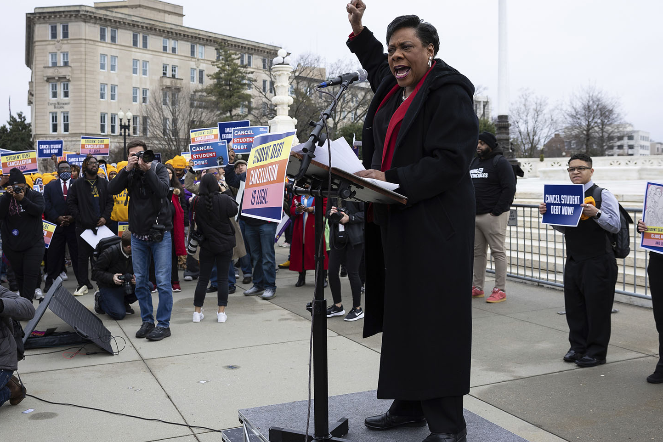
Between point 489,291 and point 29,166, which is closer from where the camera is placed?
point 489,291

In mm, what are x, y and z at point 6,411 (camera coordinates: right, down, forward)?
(-2433, 1426, 4727)

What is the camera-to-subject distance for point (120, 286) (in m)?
7.82

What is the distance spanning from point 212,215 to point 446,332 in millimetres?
4983

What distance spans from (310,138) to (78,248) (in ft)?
26.7

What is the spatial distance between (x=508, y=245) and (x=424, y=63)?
28.3 feet

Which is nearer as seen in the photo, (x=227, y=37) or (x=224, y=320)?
(x=224, y=320)

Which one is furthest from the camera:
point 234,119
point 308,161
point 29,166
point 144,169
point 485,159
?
point 234,119

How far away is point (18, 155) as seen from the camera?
450 inches

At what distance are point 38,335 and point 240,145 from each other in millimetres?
5597

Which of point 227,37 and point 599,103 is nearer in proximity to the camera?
point 599,103

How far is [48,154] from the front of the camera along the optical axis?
12.5m

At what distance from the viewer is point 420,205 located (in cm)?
299

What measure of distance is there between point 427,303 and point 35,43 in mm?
70516

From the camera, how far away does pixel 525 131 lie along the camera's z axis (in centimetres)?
6326

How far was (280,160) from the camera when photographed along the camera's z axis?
2.56m

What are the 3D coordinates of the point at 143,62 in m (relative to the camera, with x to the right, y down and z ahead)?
(-20.76, -17.49, 69.03)

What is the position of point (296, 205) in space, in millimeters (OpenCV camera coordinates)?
(-503, -222, 9111)

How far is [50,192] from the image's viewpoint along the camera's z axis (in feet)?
32.2

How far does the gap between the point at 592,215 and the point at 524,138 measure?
61175mm

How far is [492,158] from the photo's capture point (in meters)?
8.56

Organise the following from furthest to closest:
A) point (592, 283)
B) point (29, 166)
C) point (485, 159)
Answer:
point (29, 166)
point (485, 159)
point (592, 283)

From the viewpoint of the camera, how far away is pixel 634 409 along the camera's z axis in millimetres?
4692
